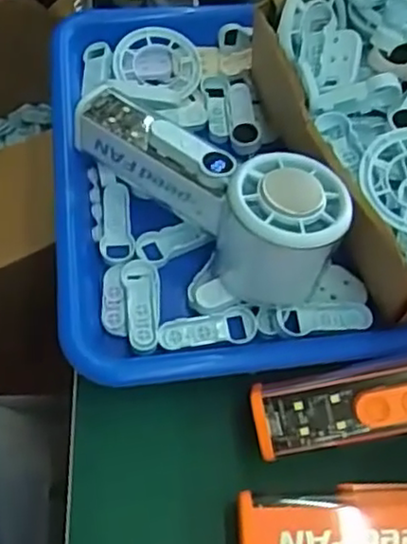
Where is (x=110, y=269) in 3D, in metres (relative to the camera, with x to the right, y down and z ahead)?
(-0.050, -0.002, 0.356)

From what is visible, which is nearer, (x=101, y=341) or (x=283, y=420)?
(x=283, y=420)

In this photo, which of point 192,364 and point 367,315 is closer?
point 192,364

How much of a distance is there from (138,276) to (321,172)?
112 millimetres

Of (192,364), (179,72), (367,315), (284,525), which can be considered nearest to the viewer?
(284,525)

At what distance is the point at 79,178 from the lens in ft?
1.220

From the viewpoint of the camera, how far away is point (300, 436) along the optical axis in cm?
30.0

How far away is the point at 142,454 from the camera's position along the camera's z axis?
0.331 m

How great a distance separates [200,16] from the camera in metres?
0.421

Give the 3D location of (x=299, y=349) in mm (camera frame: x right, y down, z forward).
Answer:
(45, 36, 324)

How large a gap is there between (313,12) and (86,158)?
0.496 ft

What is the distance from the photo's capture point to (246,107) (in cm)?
40.5

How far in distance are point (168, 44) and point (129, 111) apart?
0.097 meters

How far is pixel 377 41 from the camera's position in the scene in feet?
1.136

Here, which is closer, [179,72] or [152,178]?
[152,178]

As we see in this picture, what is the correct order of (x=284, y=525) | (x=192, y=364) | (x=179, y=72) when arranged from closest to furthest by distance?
(x=284, y=525) < (x=192, y=364) < (x=179, y=72)

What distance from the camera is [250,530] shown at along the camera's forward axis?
28.8 centimetres

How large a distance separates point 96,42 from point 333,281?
0.702 ft

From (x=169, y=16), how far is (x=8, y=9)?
37.8 centimetres

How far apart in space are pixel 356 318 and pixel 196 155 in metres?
0.118

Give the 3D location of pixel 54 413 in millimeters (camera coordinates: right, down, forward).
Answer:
(-112, 104, 508)

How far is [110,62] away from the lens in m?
0.412

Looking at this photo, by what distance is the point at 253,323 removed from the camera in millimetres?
346
